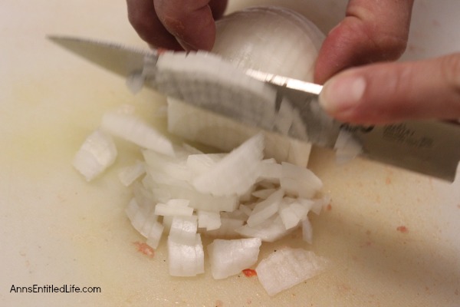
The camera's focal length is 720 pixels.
> Width of the diced onion piece seen at (136, 132) please.
0.4 inches
> Along whichever side is longest, how long is the diced onion piece seen at (136, 132)?
A. 0.7 inches B. 1.5 inches
B.
> Checking: how far is the white onion half seen at (270, 41) from my camera right now?
A. 13.4 inches B. 7.0 inches C. 3.6 inches
A.
> How far does the camera sit from the diced onion piece seen at (136, 132)?
A. 13.6 inches B. 9.7 inches
A.
